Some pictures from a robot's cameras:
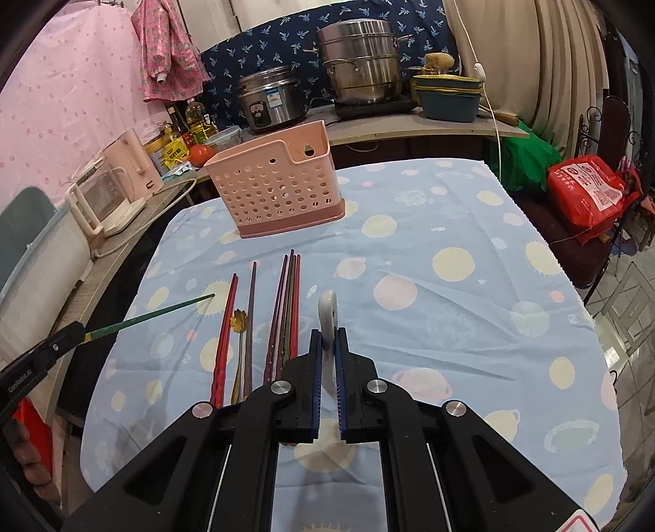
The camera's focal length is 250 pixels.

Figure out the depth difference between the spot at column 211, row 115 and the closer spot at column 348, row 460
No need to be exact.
The gap is 0.90 m.
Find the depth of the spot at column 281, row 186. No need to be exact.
Somewhere near 0.35 m.
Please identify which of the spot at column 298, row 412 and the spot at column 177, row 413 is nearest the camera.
The spot at column 298, row 412, I think.
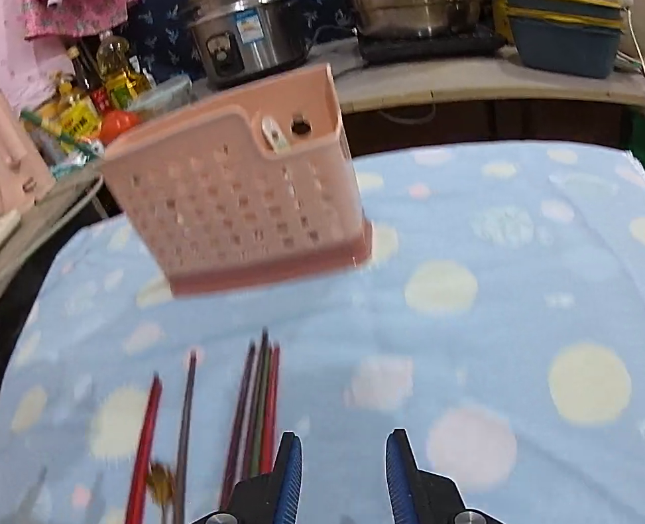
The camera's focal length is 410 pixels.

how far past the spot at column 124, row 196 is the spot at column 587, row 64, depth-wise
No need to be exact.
I'd say 0.23 m.
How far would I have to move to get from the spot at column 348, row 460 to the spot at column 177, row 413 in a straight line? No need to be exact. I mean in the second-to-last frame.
roughly 0.19 m
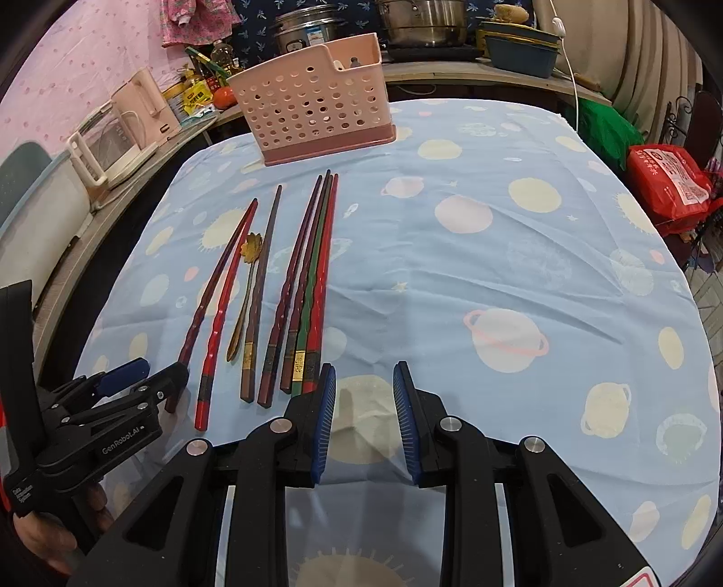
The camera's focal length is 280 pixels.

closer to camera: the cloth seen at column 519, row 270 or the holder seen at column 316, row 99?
That's the cloth.
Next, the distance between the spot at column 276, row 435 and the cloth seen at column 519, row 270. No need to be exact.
Approximately 0.17 m.
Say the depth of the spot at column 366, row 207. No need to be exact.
About 0.24 m from the camera.
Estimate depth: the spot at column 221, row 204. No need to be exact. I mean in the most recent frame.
Roughly 0.31 m.
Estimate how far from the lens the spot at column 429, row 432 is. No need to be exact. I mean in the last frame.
Close to 0.08 m.
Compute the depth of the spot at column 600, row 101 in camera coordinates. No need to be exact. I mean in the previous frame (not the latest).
Its depth is about 0.58 m.
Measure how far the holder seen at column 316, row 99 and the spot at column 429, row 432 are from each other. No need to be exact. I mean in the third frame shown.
About 0.34 m, straight-line.
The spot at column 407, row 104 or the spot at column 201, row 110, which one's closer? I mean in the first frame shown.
The spot at column 407, row 104 is closer.
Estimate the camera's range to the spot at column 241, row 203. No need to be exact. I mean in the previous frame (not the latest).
I'd estimate 0.29 m.
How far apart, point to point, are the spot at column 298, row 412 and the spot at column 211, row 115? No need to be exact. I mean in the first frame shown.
Roughly 1.48 m.
